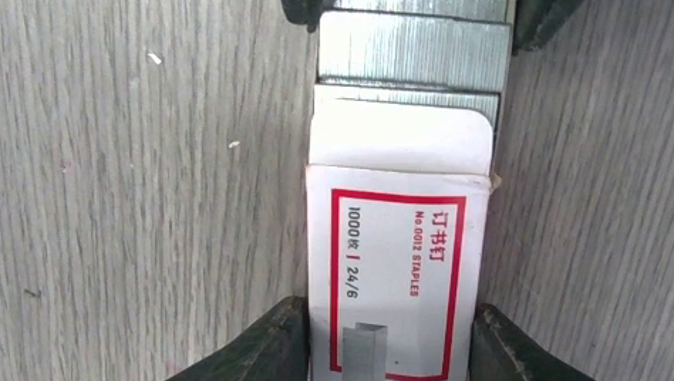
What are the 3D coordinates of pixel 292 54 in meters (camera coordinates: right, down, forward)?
(-0.009, -0.028, 0.130)

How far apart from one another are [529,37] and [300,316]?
73 millimetres

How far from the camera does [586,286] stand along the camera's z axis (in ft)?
0.456

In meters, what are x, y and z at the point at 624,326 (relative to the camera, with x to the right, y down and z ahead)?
(0.070, 0.033, 0.141)

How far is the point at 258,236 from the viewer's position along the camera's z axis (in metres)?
0.144

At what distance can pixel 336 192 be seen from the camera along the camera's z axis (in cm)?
11.9

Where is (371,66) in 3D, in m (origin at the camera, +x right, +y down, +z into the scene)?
(0.007, -0.022, 0.114)

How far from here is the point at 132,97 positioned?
137 mm

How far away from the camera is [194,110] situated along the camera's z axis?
5.38 inches

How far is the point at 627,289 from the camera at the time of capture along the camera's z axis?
0.453ft

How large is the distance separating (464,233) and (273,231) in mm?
47

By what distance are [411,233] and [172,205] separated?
5.8 cm

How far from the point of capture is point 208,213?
0.473 ft

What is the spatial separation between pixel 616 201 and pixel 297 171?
0.071 m

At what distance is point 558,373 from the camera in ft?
0.303

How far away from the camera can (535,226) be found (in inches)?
5.36

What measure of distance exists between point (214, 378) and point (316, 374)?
4.2 cm

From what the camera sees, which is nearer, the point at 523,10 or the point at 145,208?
the point at 523,10

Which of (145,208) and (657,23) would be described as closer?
(657,23)

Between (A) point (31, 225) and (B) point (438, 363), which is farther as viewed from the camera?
(A) point (31, 225)

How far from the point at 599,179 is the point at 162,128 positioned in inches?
3.77
